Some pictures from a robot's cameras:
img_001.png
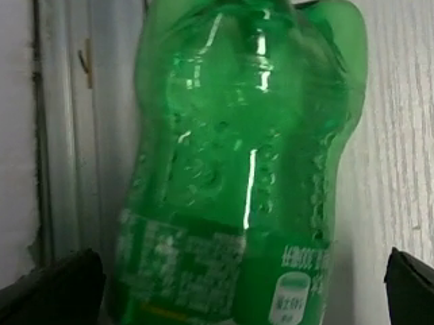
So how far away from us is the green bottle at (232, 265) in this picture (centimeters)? 12.0
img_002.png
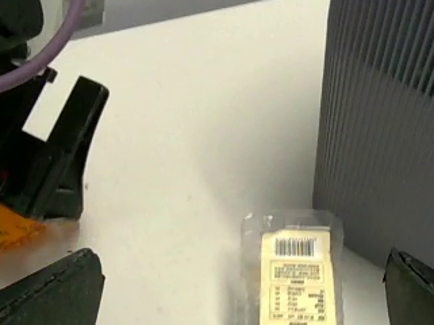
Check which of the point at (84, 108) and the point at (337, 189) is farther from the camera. point at (337, 189)
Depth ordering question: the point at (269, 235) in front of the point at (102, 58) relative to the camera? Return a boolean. true
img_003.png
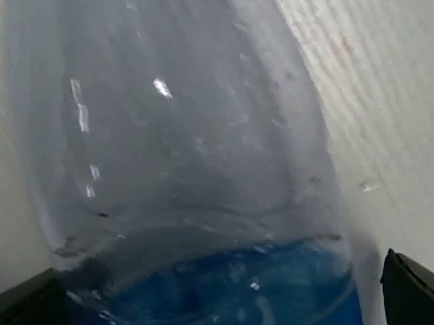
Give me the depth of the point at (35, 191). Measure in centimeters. 14.7
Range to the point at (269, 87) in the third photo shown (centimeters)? 14.3
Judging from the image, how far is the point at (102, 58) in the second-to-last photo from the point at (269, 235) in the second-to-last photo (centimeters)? 38.7
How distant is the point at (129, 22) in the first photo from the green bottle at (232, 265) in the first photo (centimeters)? 10.0
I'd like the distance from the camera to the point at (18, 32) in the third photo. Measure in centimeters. 14.2
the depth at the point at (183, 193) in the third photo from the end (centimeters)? 12.4
